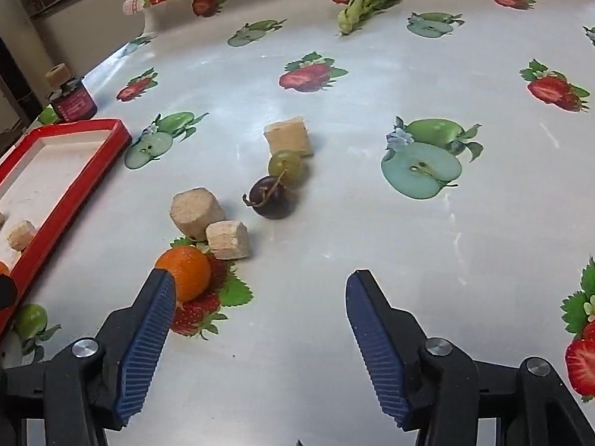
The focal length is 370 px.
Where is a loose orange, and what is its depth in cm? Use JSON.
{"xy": [184, 271], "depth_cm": 21.2}
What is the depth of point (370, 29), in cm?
43.1
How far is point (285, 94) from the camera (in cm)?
37.1
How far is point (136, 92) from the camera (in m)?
0.497
